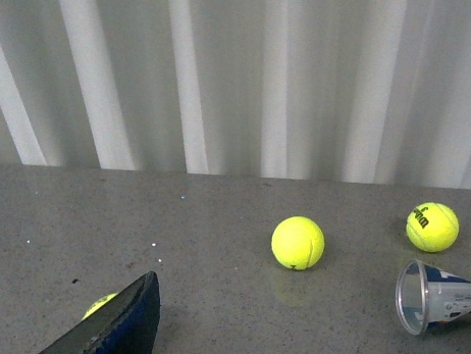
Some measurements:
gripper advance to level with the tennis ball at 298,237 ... 0.334 meters
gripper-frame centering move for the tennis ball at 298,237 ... 0.008 meters to the right and 0.213 meters down
